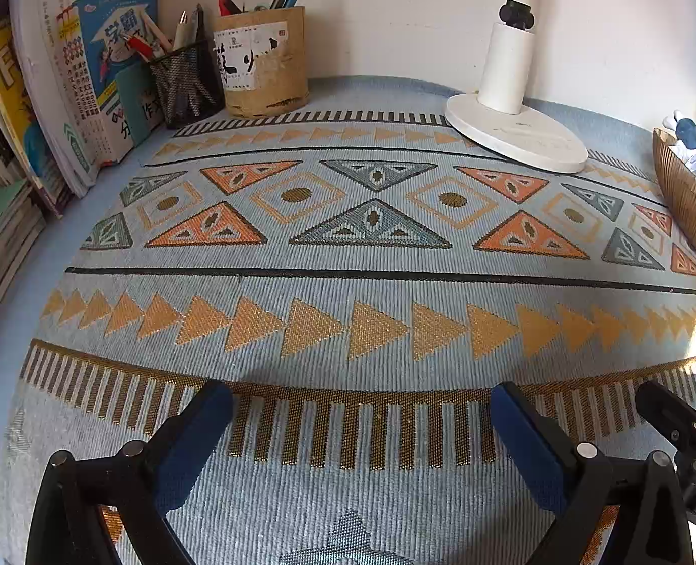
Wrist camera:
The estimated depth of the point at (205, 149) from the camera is 25 cm.
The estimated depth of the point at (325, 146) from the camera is 23 cm.
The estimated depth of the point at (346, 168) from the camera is 21 cm.
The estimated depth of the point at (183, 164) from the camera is 23 cm.
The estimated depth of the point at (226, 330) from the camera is 13 cm.
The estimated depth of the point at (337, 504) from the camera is 9 cm.
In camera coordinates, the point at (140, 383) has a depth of 11 cm.
